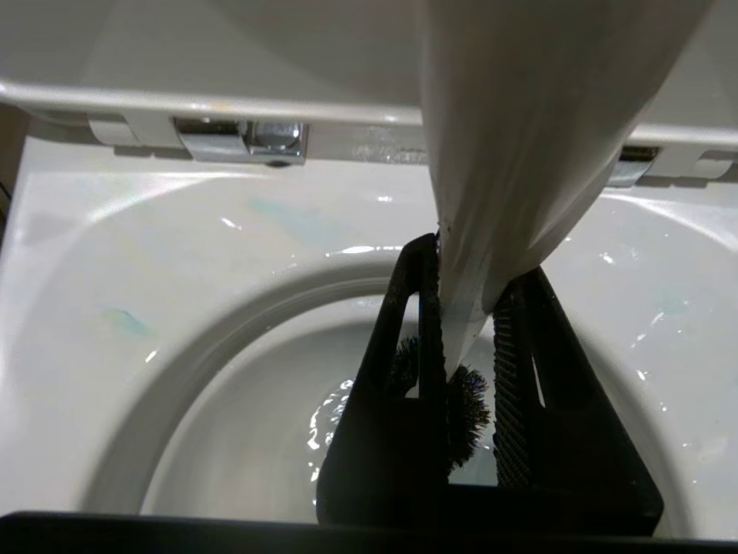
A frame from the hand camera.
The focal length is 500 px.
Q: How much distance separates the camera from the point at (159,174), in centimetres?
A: 25.9 centimetres
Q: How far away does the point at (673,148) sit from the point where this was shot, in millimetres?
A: 220 millimetres
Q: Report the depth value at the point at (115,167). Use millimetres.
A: 260 millimetres
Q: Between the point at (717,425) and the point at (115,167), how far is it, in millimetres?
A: 319 millimetres
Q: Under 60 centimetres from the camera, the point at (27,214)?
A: yes
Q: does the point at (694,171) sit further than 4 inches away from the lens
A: yes
